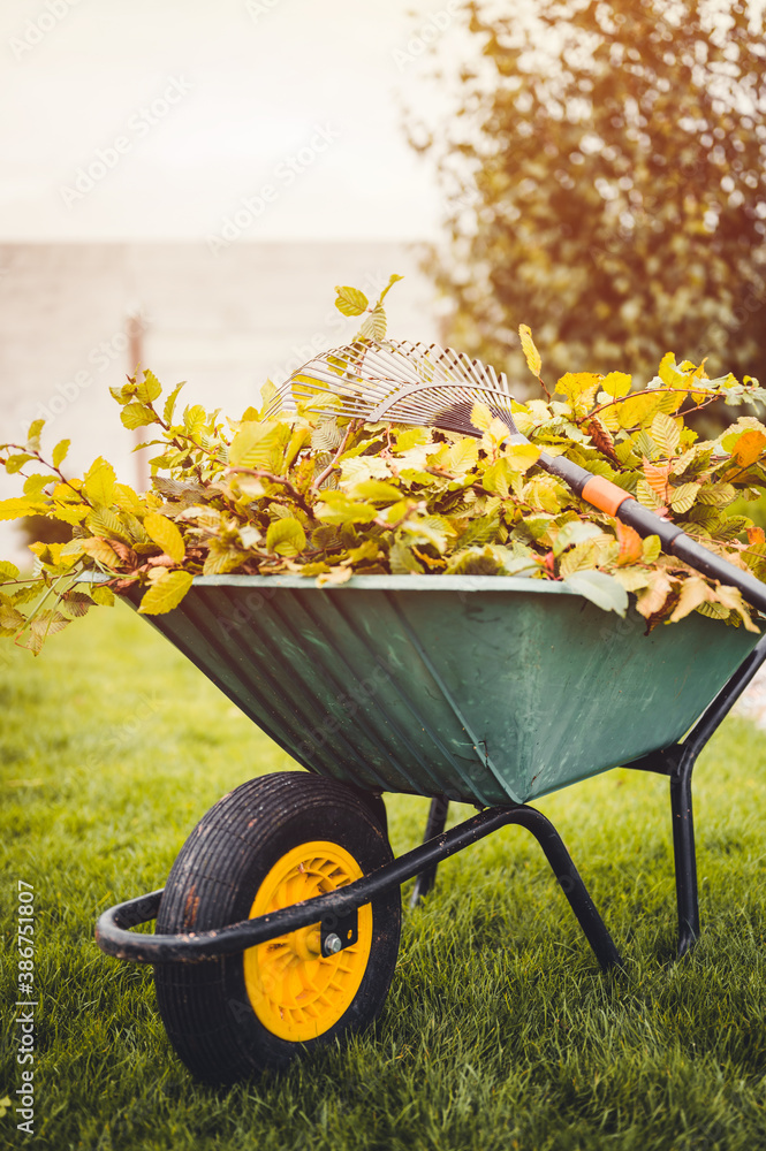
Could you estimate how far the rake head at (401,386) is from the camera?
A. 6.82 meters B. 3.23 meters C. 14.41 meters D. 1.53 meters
D
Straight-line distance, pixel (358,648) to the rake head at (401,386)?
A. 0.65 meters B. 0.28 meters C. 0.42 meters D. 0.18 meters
C
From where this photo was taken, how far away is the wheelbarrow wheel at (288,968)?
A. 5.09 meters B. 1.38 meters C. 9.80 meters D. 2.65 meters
B
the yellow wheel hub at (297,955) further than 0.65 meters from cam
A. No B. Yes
B
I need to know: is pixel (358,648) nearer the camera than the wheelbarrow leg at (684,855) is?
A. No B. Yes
B
